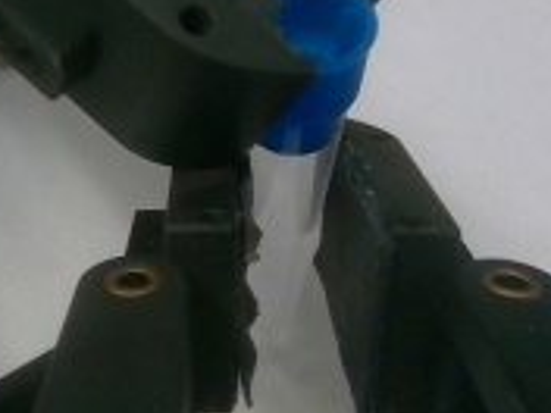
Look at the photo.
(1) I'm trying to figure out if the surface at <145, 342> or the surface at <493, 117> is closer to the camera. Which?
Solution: surface at <145, 342>
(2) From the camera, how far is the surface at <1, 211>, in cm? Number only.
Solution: 24
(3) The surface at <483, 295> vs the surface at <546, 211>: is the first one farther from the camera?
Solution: no
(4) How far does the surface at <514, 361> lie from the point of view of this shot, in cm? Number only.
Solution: 6
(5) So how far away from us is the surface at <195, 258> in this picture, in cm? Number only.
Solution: 8
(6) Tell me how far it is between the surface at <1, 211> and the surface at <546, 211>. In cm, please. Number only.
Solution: 19
